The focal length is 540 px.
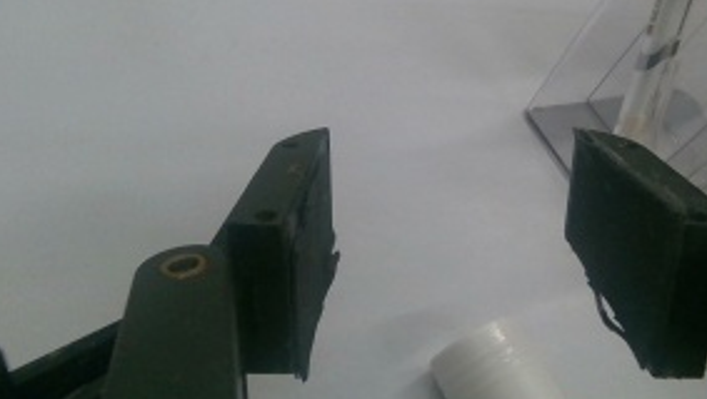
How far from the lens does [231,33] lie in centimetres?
21.1

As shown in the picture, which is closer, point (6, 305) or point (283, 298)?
point (283, 298)

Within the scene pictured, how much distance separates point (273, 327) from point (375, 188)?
0.109 m

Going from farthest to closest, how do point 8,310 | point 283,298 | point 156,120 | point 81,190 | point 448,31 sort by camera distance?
point 448,31 > point 156,120 > point 81,190 > point 8,310 > point 283,298

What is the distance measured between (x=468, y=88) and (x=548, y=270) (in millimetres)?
90

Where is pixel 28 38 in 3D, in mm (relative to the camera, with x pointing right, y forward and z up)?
(-105, 182, 53)

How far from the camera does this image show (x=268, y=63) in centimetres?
20.7

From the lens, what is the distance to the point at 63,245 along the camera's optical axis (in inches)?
5.69

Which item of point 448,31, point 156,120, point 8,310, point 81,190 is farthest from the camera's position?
point 448,31

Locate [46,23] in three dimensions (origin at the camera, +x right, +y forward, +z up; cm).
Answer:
(-10.3, 18.8, 6.0)

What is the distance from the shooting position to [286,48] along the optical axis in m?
0.215

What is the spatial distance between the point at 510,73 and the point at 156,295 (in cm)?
22.0

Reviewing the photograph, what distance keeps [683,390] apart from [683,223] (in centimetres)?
13.3

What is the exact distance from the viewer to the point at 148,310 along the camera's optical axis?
0.065 meters

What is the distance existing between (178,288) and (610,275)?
6.8cm

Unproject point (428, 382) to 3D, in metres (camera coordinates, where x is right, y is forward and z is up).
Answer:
(0.021, 0.149, -0.050)

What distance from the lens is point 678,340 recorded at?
75mm

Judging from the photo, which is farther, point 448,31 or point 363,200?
point 448,31

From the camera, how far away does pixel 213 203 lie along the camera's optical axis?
0.538 ft

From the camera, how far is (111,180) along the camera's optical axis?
15.9 cm

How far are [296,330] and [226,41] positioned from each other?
0.155m

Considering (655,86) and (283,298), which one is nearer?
(283,298)

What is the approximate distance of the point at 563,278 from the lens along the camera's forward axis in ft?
0.606
